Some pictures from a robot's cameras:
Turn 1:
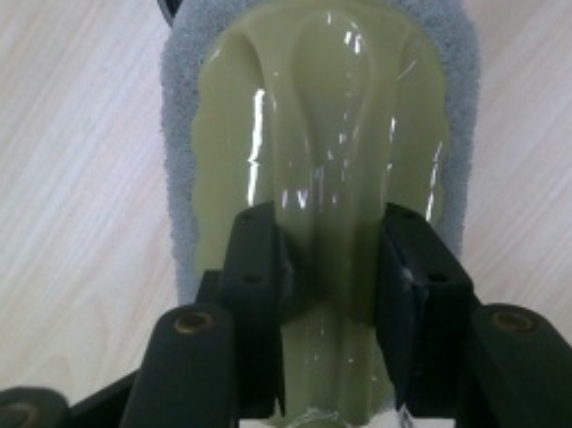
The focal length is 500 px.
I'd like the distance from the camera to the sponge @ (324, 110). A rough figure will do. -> Approximately 92 millimeters
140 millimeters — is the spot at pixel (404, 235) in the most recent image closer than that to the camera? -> Yes
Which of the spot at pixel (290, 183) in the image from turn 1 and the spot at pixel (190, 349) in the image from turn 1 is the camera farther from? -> The spot at pixel (290, 183) in the image from turn 1
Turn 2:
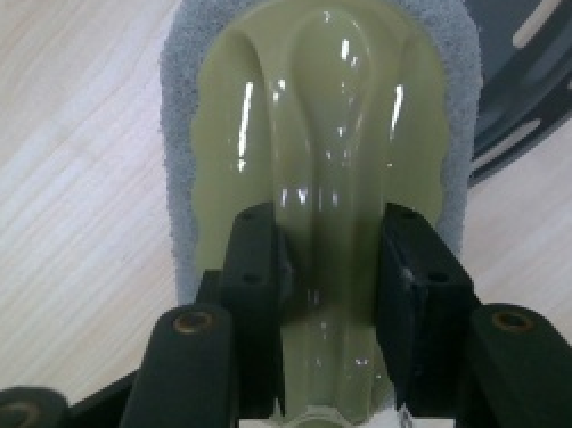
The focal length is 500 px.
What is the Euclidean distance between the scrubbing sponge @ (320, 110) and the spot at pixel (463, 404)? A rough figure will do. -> Approximately 55 millimeters
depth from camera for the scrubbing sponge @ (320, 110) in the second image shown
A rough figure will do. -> Approximately 92 millimeters
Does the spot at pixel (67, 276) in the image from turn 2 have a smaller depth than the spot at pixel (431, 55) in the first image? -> No
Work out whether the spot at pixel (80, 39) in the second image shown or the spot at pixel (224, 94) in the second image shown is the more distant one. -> The spot at pixel (80, 39) in the second image shown
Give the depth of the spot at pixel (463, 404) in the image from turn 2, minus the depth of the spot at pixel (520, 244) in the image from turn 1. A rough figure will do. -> -195 millimeters
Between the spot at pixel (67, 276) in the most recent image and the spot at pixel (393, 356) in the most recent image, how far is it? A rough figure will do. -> Approximately 227 millimeters
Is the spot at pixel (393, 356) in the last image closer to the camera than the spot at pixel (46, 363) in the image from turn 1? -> Yes
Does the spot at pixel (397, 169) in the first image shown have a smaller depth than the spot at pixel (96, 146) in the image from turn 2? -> Yes
